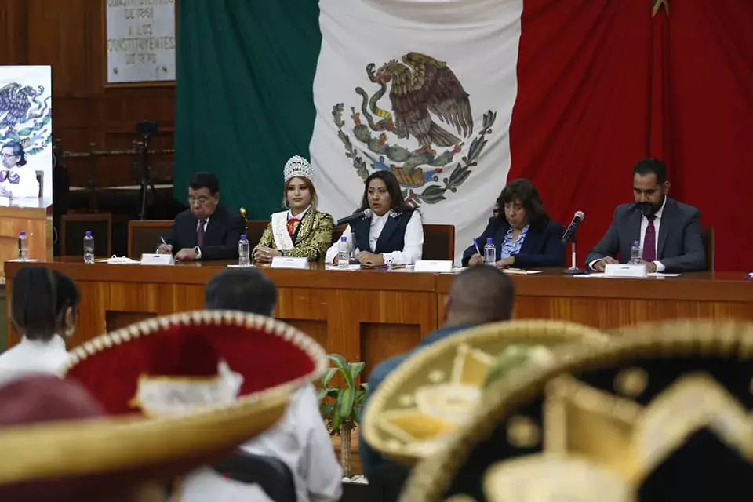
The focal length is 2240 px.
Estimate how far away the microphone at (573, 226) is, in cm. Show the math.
Opposite edges: (582, 211), (564, 242)
True span across the view ≈ 12.9 cm
Span in pixels = √((582 − 564)² + (242 − 211)²) = 36 px
Depth = focal length × true span / span in pixels = 2240 × 12.9 / 36 = 802.7 cm
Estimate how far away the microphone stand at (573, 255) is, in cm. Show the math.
Opposite edges: (572, 235), (579, 273)
True span across the view ≈ 14.5 cm
Span in pixels = √((579 − 572)² + (273 − 235)²) = 39 px
Depth = focal length × true span / span in pixels = 2240 × 14.5 / 39 = 832.8 cm
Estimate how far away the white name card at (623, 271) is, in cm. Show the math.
Opposite edges: (604, 269), (647, 271)
True span across the view ≈ 15.1 cm
Span in pixels = √((647 − 604)² + (271 − 269)²) = 43 px
Depth = focal length × true span / span in pixels = 2240 × 15.1 / 43 = 786.6 cm
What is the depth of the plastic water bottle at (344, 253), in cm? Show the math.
Opposite edges: (345, 235), (343, 267)
True span across the view ≈ 12.7 cm
Span in pixels = √((345 − 343)² + (267 − 235)²) = 32 px
Depth = focal length × true span / span in pixels = 2240 × 12.7 / 32 = 889.0 cm
